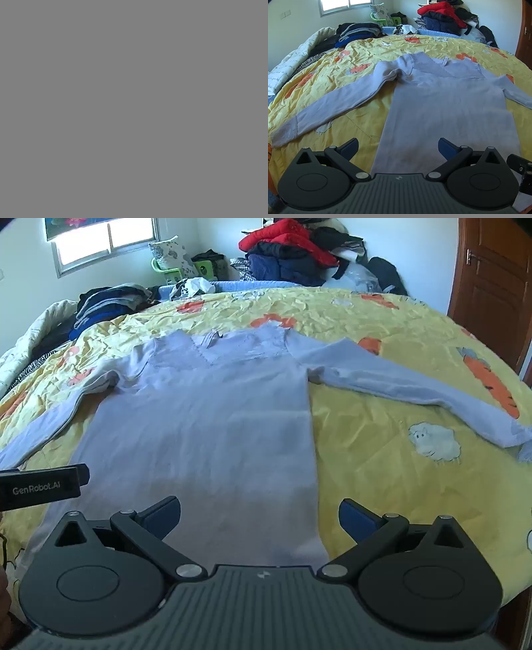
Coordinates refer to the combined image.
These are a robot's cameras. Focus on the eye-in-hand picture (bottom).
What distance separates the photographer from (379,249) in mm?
1378

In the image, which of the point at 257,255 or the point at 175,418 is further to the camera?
the point at 257,255

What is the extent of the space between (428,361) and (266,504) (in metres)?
0.386

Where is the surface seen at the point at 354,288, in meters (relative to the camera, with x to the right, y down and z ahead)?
(0.618, -1.023, 1.363)

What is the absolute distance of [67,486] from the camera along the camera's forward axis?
0.114m

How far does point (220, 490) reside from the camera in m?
0.206

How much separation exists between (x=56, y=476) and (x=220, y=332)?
424mm

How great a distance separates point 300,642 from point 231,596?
0.063 ft

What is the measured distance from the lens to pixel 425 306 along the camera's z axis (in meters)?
0.615

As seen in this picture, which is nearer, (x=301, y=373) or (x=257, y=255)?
(x=301, y=373)

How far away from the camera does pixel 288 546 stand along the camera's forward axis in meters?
0.168

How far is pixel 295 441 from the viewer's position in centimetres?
23.7

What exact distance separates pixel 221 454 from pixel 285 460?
2.37 inches

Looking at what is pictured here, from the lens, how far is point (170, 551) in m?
0.062

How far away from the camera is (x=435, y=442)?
22.8cm

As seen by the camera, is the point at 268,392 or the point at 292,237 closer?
the point at 268,392

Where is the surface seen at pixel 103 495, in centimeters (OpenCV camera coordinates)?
(-15.9, 5.6, 20.5)
